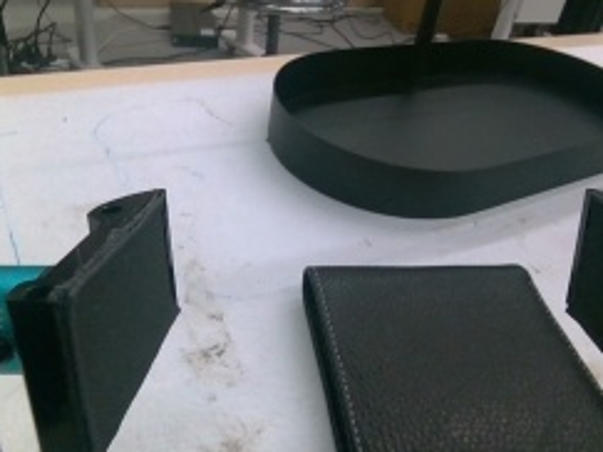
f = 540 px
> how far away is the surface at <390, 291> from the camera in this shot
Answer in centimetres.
About 21.2 centimetres
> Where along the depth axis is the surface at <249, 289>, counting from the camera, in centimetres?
About 22.6 centimetres
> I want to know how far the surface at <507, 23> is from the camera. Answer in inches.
About 84.5 inches
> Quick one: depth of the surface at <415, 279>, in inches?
About 8.6 inches
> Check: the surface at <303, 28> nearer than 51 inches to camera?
No
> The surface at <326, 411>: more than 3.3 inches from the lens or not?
Yes
